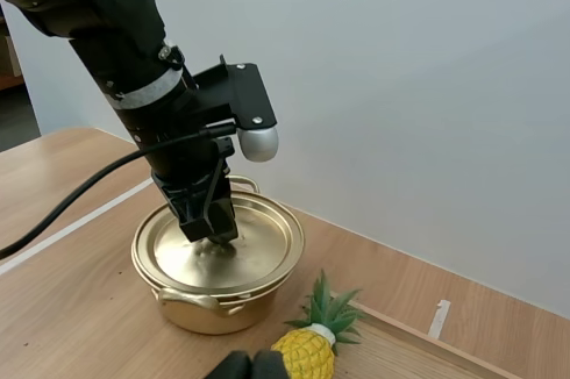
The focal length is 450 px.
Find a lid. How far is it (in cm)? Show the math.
Location: (264, 252)
Opposite edges: (135, 264), (301, 229)
Size in the image = √((301 − 135)² + (264 − 229)²) = 170 px
Physical size ≈ 17.2 cm
Depth = focal length × physical size / size in the image = 450 × 17.2 / 170 = 45.5 cm
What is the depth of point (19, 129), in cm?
229.1
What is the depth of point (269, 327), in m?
0.480
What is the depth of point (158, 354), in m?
0.436
